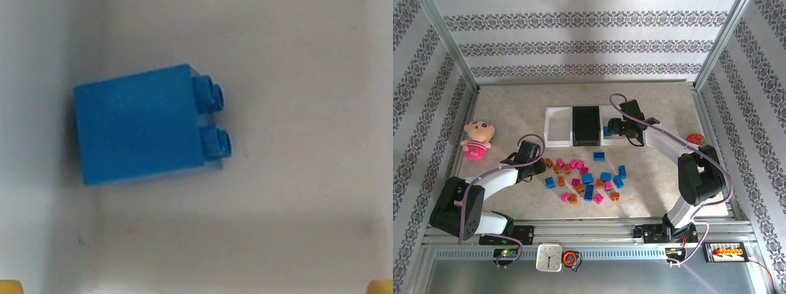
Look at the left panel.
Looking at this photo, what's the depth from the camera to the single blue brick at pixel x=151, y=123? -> 17.1 centimetres.
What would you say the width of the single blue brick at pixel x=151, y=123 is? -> 3.2 centimetres.
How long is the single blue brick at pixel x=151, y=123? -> 5.1 centimetres.
